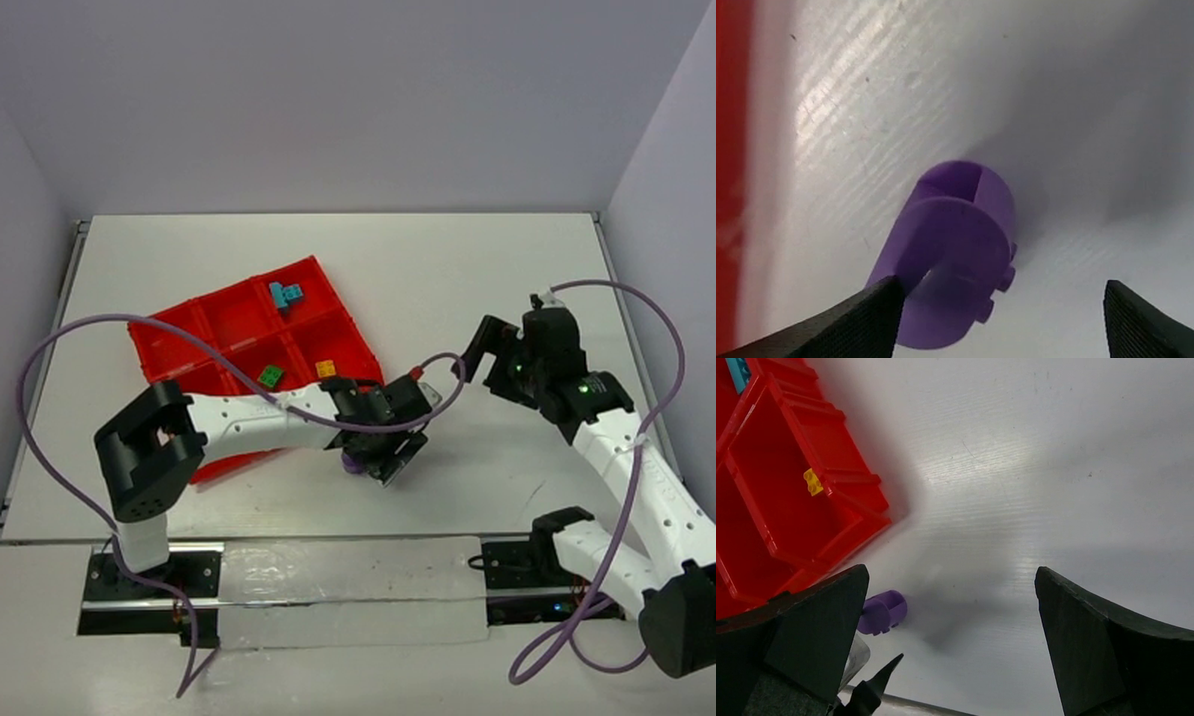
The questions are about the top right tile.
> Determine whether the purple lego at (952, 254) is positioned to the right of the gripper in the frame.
Nope
